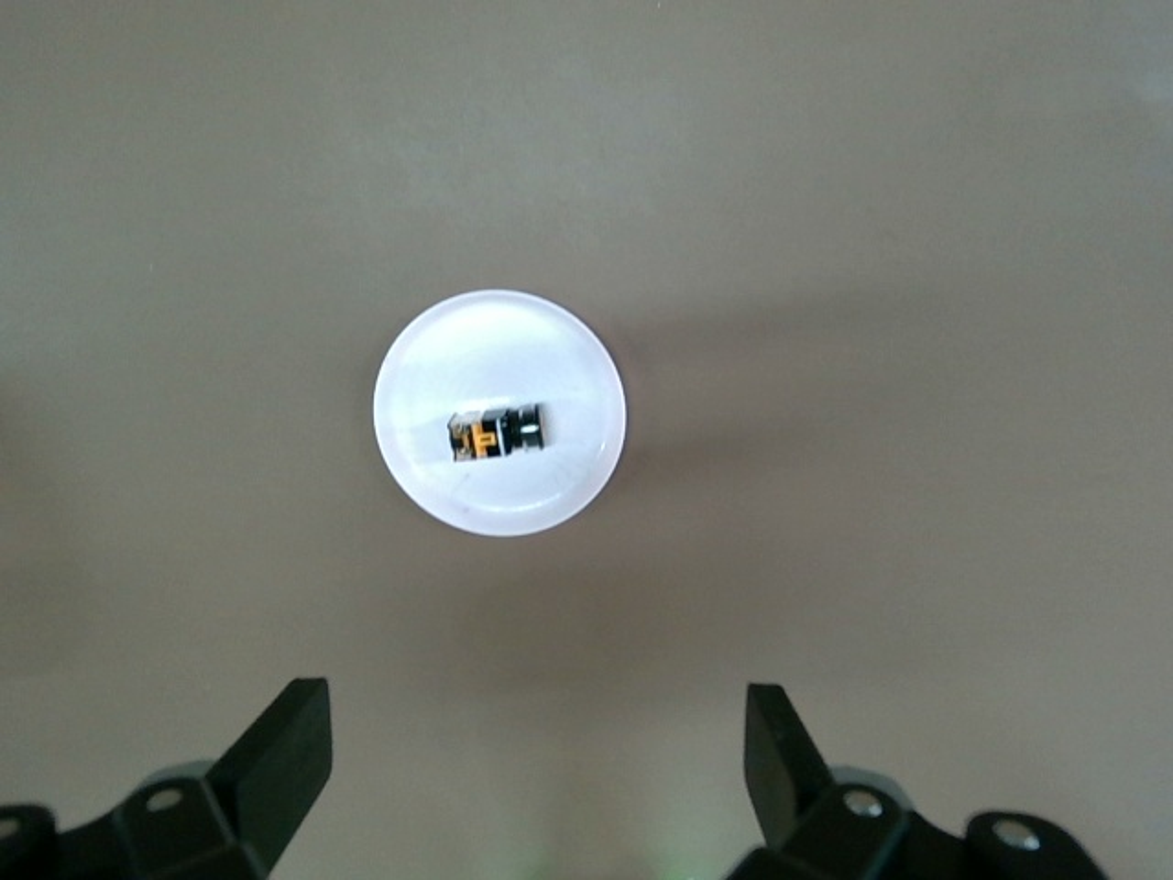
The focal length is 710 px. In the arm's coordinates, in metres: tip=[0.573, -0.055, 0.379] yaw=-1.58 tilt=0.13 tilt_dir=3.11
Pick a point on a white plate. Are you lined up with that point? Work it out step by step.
White plate: pixel (486, 349)
Spot straight below the gripper: (572, 399)
Error right in the picture ≈ -0.062 m
Error up in the picture ≈ 0.038 m
Picture right, in the arm's axes = (cos(yaw), sin(yaw)) = (cos(-1.58), sin(-1.58)) = (-0.009, -1.000)
Picture up, in the arm's axes = (-sin(yaw), cos(yaw)) = (1.000, -0.009)
Move = error right × picture right + error up × picture up = -0.062 × (-0.009, -1.000) + 0.038 × (1.000, -0.009) = (0.039, 0.062) m
Goal = tip + move = (0.573, -0.055) + (0.039, 0.062) = (0.612, 0.007) m
Distance to move = √(0.039² + 0.062²) = 0.073 m
Lined up (within 0.02 m)? 0.073 ≥ 0.02, so no
